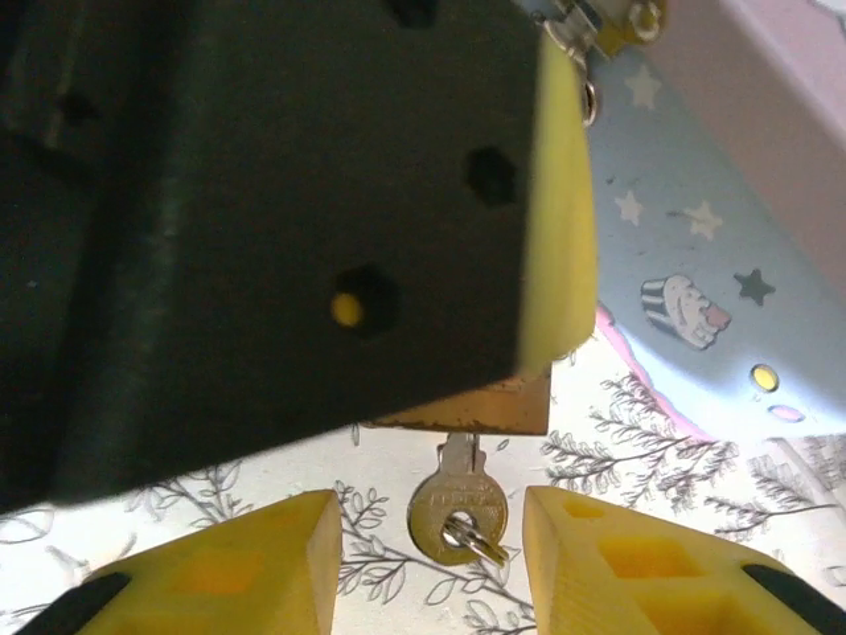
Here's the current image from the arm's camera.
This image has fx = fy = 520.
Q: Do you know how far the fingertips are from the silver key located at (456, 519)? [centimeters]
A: 1.4 cm
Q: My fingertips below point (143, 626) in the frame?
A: No
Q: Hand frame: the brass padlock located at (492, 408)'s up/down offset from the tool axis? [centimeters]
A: Up: 2.9 cm
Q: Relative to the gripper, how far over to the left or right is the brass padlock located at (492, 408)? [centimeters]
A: Right: 0.8 cm
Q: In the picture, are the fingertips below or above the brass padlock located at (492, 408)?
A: Below
